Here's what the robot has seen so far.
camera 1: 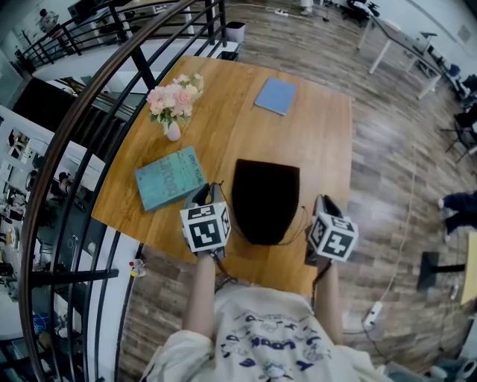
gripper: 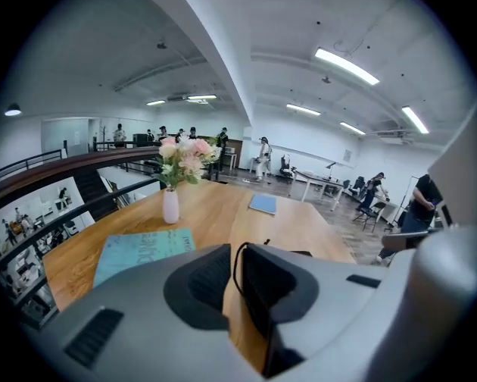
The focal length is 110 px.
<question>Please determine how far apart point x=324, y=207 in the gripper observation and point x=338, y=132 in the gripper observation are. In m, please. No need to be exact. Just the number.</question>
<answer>3.9</answer>
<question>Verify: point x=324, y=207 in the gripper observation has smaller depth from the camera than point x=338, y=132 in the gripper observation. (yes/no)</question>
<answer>yes</answer>
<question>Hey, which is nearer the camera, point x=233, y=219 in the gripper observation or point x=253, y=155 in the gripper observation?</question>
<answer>point x=233, y=219 in the gripper observation</answer>
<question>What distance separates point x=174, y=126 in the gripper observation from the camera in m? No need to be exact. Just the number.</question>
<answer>4.7</answer>
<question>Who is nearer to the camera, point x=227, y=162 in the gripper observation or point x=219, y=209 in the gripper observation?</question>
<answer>point x=219, y=209 in the gripper observation</answer>
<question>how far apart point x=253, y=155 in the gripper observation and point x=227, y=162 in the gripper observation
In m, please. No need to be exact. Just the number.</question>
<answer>1.2</answer>
